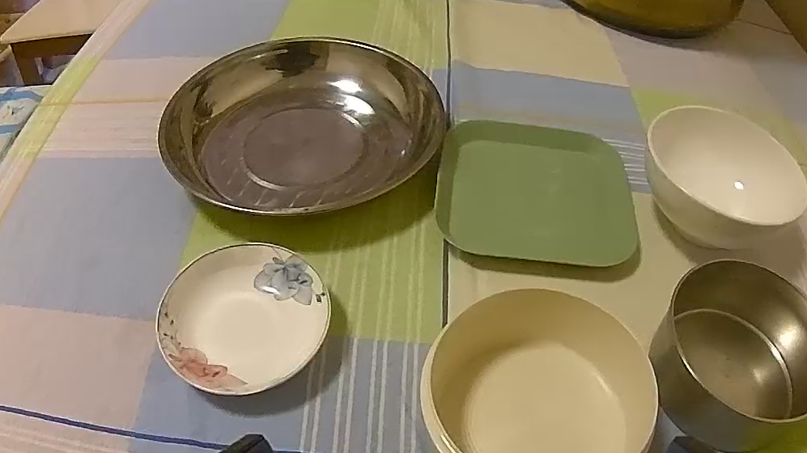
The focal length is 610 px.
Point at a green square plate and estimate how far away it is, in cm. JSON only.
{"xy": [538, 195], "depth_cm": 42.7}
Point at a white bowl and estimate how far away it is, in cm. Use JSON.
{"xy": [727, 175], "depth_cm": 42.1}
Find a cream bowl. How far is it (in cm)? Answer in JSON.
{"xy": [541, 401], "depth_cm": 33.0}
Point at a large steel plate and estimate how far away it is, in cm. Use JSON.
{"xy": [299, 126], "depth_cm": 44.7}
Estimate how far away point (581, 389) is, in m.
0.336
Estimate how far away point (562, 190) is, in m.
0.433
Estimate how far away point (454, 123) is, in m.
0.471
